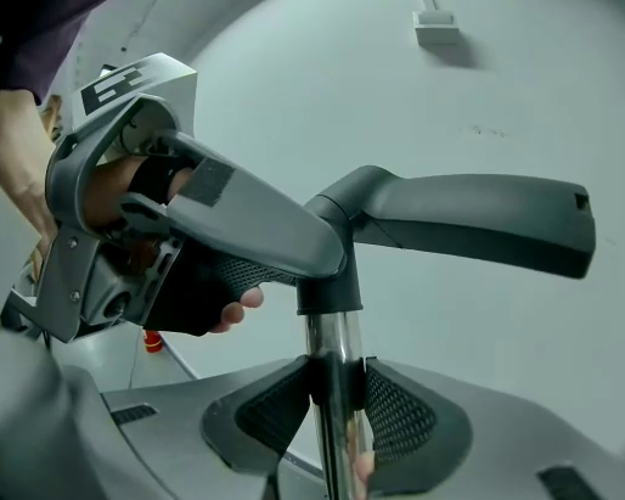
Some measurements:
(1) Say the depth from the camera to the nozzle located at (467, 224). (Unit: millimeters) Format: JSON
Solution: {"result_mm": 70}
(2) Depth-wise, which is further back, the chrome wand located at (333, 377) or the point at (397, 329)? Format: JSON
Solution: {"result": "point at (397, 329)"}
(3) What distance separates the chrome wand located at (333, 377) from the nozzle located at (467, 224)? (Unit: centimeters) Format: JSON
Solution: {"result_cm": 10}
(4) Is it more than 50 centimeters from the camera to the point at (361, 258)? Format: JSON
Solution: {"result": false}
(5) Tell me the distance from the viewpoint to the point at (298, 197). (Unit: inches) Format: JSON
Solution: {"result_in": 15}
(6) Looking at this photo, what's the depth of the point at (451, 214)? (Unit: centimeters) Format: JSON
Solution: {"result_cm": 8}
